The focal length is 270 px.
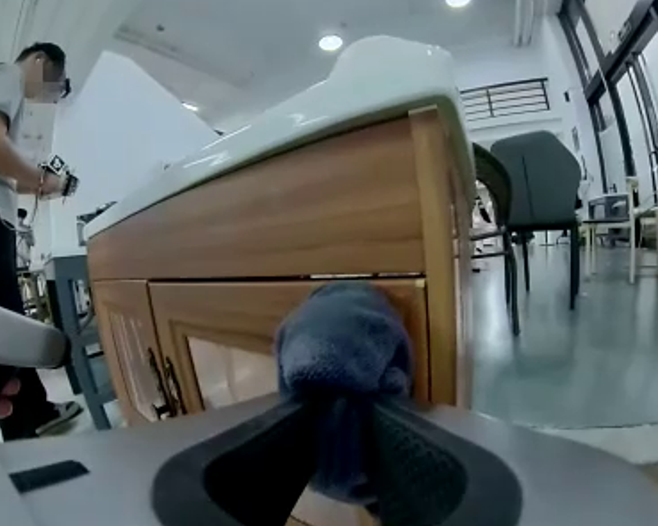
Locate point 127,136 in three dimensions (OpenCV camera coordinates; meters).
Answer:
(-2.814, -1.746, 3.092)

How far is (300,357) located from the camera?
10.2cm

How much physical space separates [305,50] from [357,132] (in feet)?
22.35

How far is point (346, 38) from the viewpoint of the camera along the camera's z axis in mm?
4768

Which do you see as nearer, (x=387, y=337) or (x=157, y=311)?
(x=387, y=337)

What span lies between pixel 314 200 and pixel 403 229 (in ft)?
0.16

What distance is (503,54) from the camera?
4142 millimetres

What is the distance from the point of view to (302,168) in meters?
0.14

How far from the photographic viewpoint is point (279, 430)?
0.08 meters

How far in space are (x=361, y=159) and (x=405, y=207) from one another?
31mm

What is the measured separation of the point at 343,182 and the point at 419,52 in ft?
0.22

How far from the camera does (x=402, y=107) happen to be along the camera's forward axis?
0.336 feet

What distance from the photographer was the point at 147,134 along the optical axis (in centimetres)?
338.8

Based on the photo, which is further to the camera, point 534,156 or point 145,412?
point 534,156

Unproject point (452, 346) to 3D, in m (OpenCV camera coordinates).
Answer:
(0.053, 0.036, 0.106)

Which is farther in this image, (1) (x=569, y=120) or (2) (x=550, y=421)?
(1) (x=569, y=120)

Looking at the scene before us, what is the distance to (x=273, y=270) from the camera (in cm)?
15.5

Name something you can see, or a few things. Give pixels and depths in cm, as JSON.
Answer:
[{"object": "dark blue cloth", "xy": [341, 339], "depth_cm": 10.3}]
